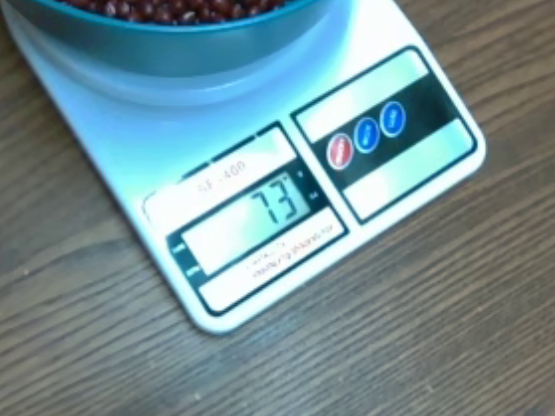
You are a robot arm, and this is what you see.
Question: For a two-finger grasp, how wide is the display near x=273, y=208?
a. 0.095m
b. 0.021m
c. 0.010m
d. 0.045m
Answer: b

